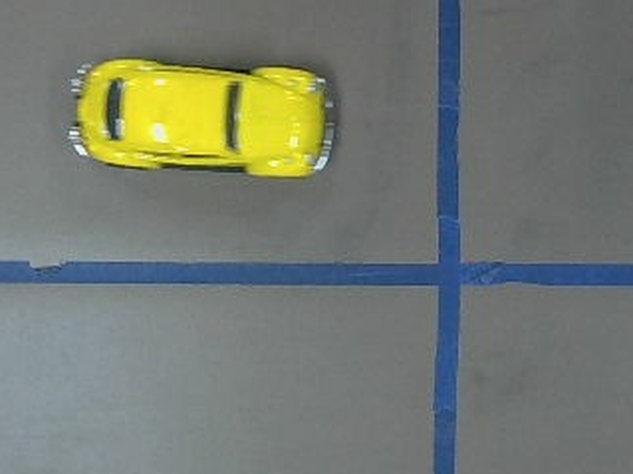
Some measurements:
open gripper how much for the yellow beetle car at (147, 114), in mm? ~43 millimetres
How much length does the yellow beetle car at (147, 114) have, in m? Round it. ~0.11 metres
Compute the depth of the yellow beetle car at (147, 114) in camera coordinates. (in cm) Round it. ~40 centimetres
